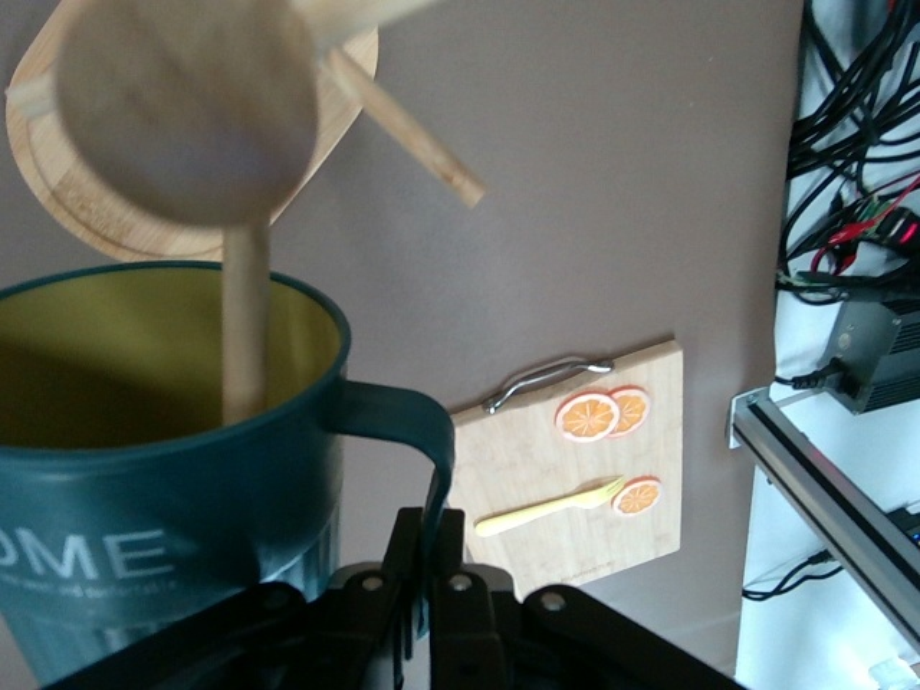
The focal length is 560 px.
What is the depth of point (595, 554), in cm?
64.3
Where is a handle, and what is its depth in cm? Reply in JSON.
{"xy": [499, 523], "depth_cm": 55.6}
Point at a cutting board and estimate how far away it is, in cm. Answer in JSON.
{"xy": [515, 460], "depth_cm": 51.5}
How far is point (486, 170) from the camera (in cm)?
36.6
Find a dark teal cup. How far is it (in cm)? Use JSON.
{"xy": [145, 511], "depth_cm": 9.1}
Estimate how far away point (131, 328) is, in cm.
15.2
